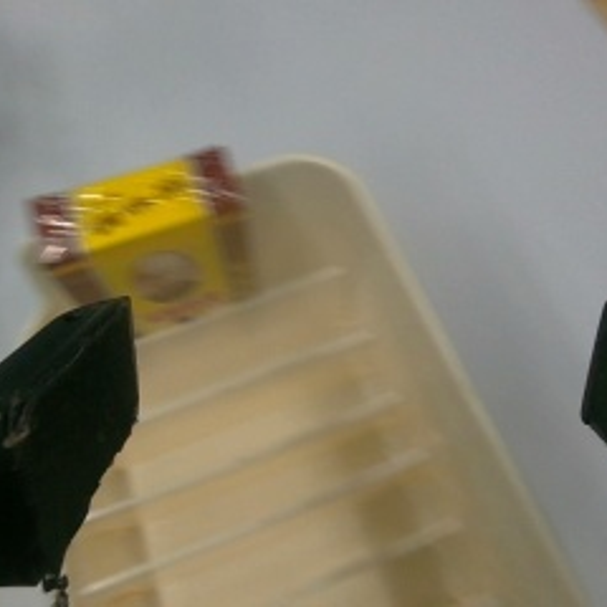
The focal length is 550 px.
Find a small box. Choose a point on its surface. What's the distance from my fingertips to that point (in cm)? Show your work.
Where the fingertips would meet: at (348, 335), depth ≈ 11.2 cm
Small box: at (142, 231), depth ≈ 15.4 cm
Ahead = object depth - fingertip depth = 15.4 - 11.2 = 4.2 cm
Right of the fingertips ≈ -5.4 cm
Down from the fingertips ≈ -2.7 cm
Distance = √(ahead² + right² + down²) = √(4.2² + (-5.4)² + (-2.7)²) = 7.4 cm
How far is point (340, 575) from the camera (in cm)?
22.4
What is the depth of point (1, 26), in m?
0.371
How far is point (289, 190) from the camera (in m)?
0.214
